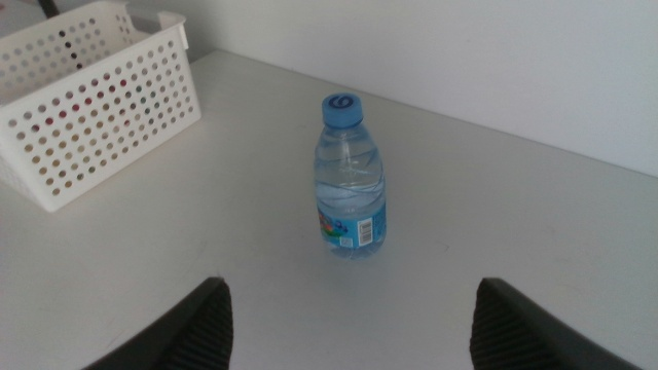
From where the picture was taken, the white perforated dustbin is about 51 centimetres away.
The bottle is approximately 6 centimetres in width.
